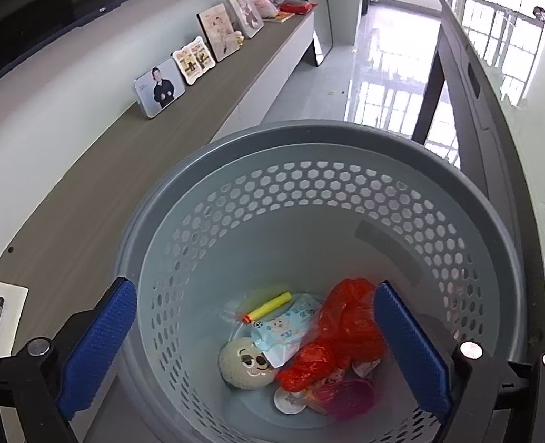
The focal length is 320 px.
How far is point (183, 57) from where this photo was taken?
0.861 meters

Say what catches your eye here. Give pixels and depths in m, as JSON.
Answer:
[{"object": "shelf", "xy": [129, 178], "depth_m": 0.665}, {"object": "crinkled red plastic bag", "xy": [339, 336], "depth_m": 0.323}, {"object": "grey plastic basket", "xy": [487, 240], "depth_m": 0.190}, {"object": "printed wipes packet", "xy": [287, 320], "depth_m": 0.377}]

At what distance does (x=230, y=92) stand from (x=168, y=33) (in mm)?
312

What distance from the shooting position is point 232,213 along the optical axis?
28.0 centimetres

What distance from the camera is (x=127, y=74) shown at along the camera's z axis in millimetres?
776

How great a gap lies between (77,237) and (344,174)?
0.543 m

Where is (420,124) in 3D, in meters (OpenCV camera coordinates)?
(0.528, -0.329, 1.016)

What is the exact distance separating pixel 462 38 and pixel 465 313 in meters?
0.454

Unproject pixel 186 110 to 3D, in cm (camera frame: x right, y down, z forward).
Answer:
(-23.6, -30.1, 82.5)

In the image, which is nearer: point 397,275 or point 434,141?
point 397,275

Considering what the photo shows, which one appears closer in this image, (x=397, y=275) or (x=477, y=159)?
(x=397, y=275)

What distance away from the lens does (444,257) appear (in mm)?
240

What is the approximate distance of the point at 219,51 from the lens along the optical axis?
3.277 feet

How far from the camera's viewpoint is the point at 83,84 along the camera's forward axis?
64.4cm

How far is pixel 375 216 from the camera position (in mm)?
295

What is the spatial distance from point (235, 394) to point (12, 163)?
2.054ft

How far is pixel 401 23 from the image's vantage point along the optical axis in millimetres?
2476

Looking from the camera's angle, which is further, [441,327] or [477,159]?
[477,159]
